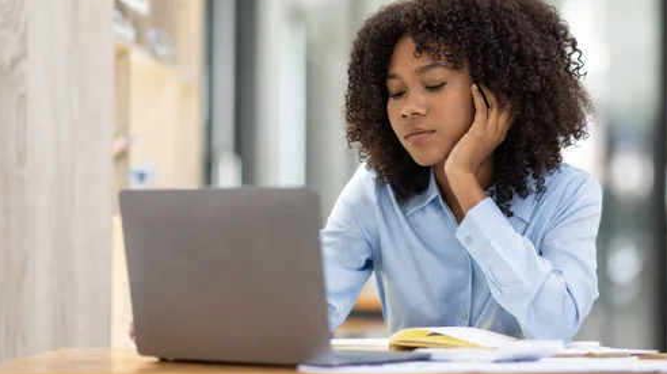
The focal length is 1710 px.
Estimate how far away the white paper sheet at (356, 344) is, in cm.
234.2
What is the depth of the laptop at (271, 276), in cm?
201.1
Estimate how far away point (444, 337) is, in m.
2.216
